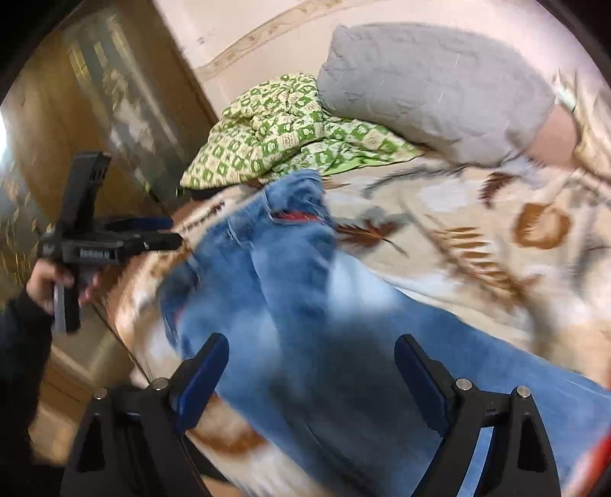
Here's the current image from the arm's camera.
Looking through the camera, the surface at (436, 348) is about 0.158 m away.
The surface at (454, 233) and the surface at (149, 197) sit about 1.170 m from each other.
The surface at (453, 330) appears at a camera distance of 0.161 m.
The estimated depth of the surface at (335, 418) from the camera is 0.156 m.
